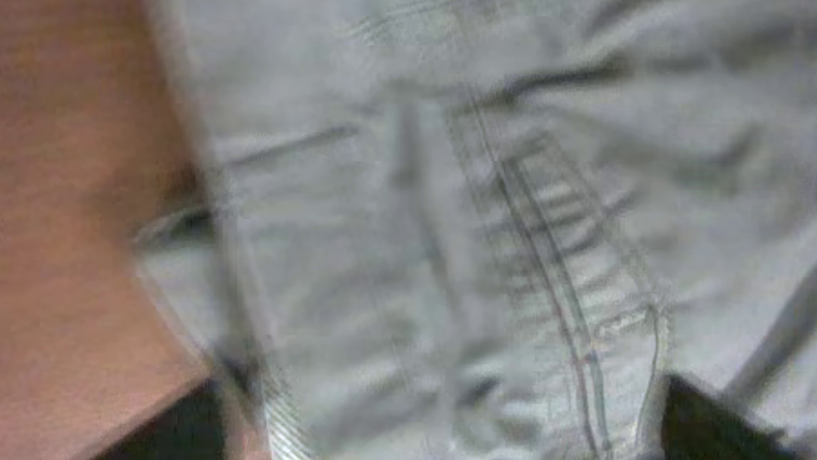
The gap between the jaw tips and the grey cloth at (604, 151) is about 17.2 centimetres.
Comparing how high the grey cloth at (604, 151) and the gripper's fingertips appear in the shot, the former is higher.
